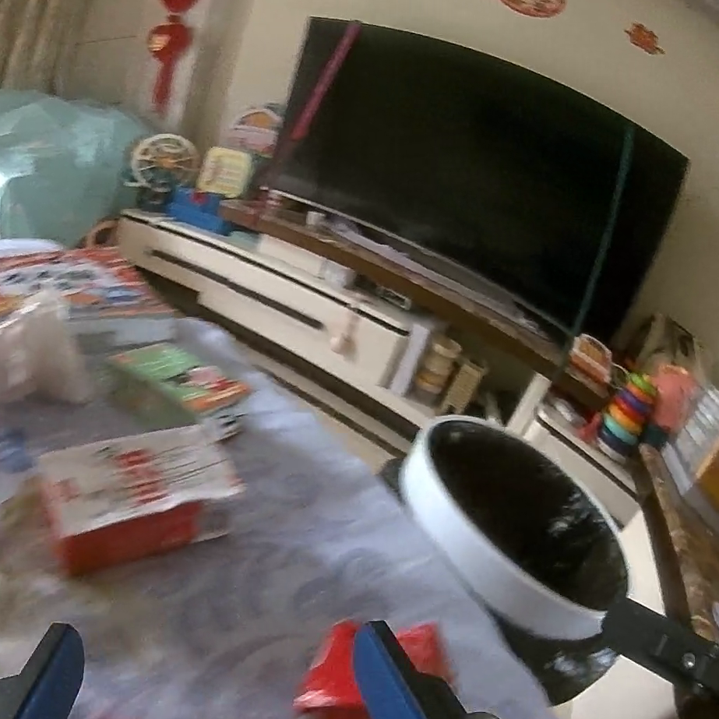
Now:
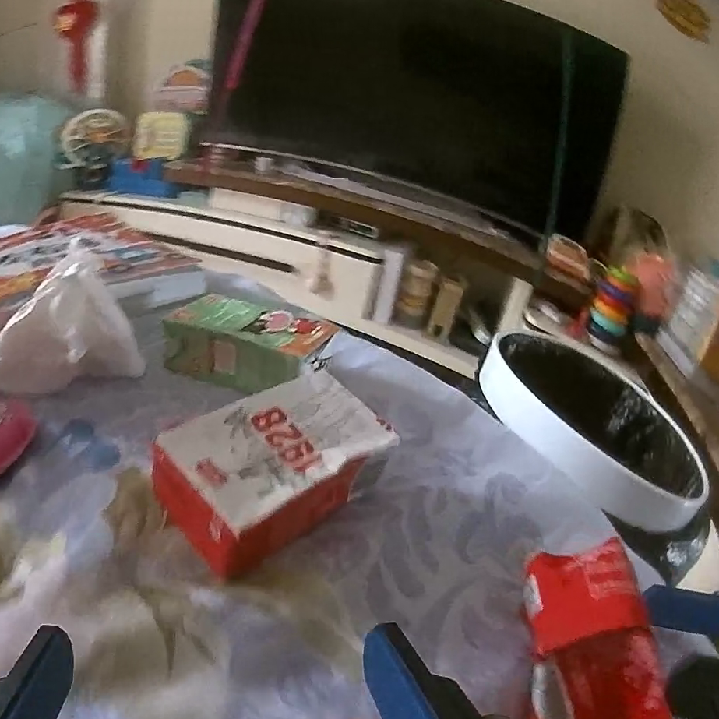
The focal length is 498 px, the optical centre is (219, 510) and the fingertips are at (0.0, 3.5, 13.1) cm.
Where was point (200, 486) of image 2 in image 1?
[55, 498]
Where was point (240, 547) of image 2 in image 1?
[71, 551]
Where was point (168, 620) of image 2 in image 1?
[10, 593]
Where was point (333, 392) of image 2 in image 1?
[202, 444]
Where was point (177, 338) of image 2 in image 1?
[117, 377]
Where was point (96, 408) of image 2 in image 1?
[35, 423]
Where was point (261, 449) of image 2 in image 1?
[117, 479]
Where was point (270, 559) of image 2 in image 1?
[110, 569]
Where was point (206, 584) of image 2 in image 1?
[53, 575]
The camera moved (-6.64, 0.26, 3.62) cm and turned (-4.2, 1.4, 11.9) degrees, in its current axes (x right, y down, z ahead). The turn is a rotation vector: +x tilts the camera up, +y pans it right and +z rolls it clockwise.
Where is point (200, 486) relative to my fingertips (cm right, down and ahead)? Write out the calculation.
Match in image 1: (55, 498)
Lens distortion: small
Without the rotation = (55, 498) rotated by (4.2, -1.4, -11.9) degrees = (38, 497)
Parallax in x = 38 − 200 = -162 px
Pixels from centre = 38 − 219 = -181 px
Depth = (focal length × move right − pixels from centre × move ahead) / parallax = (498 × (-6.64) − (-181) × 3.62) / (-162) = (-3306.72 − (-655.22)) / (-162) = -2651.5 / (-162) = 16.4 cm
Right of the camera = (x − centre x) × depth / focal length = (200 − 219) × 16.4 / 498 = -0.6 cm
Down from the camera = (y − centre y) × depth / focal length = (486 − 510) × 16.4 / 498 = -0.8 cm
Offset = (right, down, depth) − fingertips = (-0.6, -0.8, 16.4) − (0.0, 3.5, 13.1) = (-0.6, -4.3, 3.3) cm
Between the fingers? no
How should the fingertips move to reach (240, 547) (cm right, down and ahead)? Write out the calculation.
Match in image 1: (71, 551)
Lens distortion: small
Without the rotation = (71, 551) rotated by (4.2, -1.4, -11.9) degrees = (67, 546)
Parallax in x = 67 − 240 = -173 px
Pixels from centre = 67 − 219 = -152 px
Depth = (focal length × move right − pixels from centre × move ahead) / parallax = (498 × (-6.64) − (-152) × 3.62) / (-173) = (-3306.72 − (-550.24)) / (-173) = -2756.48 / (-173) = 15.9 cm
Right of the camera = (x − centre x) × depth / focal length = (240 − 219) × 15.9 / 498 = 0.7 cm
Down from the camera = (y − centre y) × depth / focal length = (547 − 510) × 15.9 / 498 = 1.2 cm
Offset = (right, down, depth) − fingertips = (0.7, 1.2, 15.9) − (0.0, 3.5, 13.1) = (0.7, -2.3, 2.8) cm
Between the fingers? no
